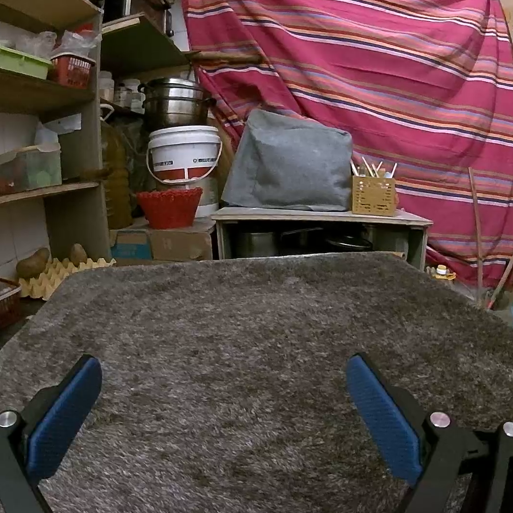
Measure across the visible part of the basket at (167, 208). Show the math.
Actual size ≈ 18.3 cm
Edges: (144, 211), (197, 206)
Size in pixels = √((197 - 144)² + (211 - 206)²) = 53 px
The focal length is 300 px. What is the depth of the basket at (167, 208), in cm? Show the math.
Distance = focal length · actual size / size in pixels = 300 · 18.3 / 53 = 103.6 cm
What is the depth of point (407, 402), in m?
0.074
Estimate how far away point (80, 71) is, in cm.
67.7
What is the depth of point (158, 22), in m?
0.983
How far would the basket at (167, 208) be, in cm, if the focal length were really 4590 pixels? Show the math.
Distance = focal length · actual size / size in pixels = 4590 · 18.3 / 53 = 1584.8 cm
